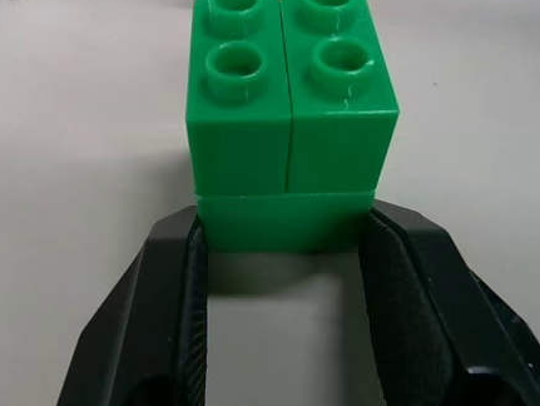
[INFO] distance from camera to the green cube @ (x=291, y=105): 3.0 inches.
